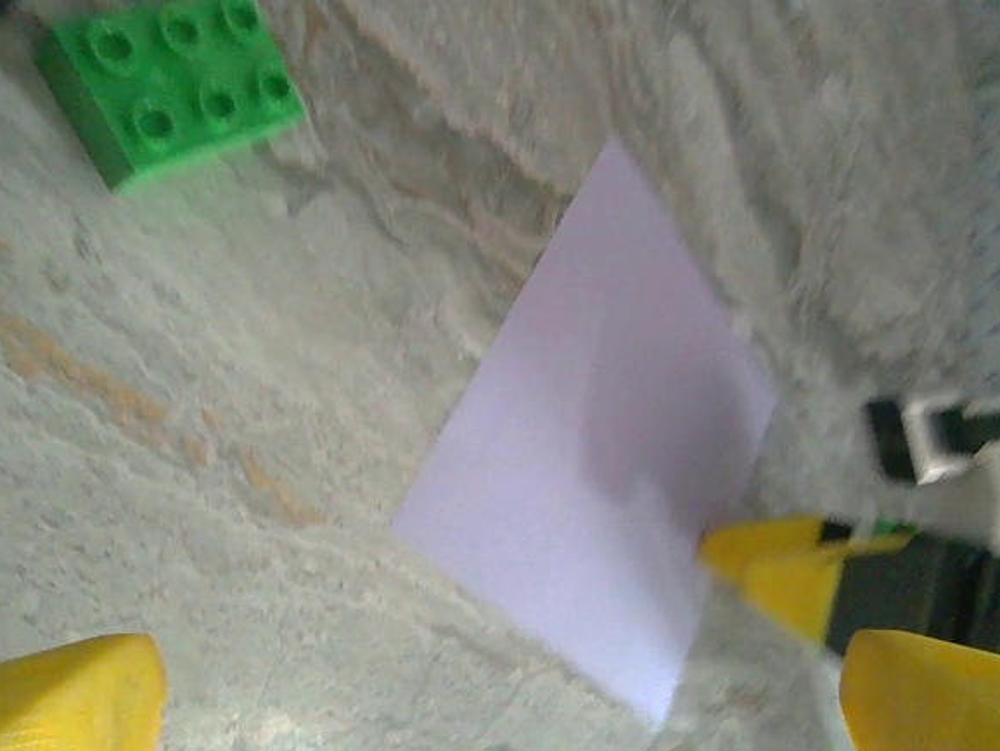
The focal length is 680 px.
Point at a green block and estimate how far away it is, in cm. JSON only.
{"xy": [170, 78], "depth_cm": 15.0}
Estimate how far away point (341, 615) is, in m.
0.206
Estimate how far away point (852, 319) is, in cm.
47.9
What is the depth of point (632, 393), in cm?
30.4
